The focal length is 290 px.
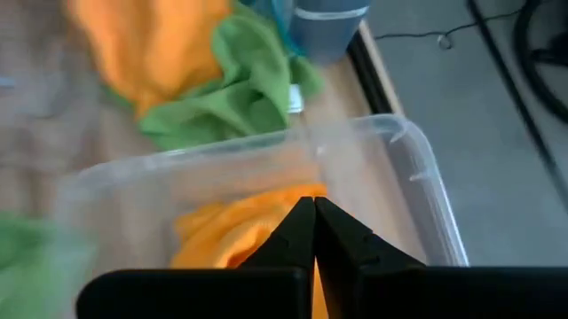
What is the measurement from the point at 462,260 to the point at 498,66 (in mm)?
1714

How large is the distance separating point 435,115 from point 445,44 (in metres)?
0.407

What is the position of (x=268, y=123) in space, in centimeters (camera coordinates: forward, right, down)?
(30.7, -2.3, -3.8)

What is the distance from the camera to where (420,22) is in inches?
58.09

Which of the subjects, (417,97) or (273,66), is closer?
(273,66)

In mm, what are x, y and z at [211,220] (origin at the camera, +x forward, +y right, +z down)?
(280, -76, 60)

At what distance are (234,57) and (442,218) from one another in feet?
0.767

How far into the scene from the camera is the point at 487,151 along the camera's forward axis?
1.374m

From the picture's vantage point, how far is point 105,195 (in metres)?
0.304

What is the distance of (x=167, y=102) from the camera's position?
0.309 meters

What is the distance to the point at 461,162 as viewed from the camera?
1339 millimetres

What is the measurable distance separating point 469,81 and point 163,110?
1593mm

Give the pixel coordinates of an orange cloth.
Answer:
[230,235]

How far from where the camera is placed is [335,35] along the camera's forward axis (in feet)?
1.028

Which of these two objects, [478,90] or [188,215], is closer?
[188,215]

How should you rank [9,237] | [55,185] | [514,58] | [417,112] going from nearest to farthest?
[9,237], [55,185], [417,112], [514,58]

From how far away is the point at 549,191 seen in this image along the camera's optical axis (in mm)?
1380

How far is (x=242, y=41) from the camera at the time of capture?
0.936ft
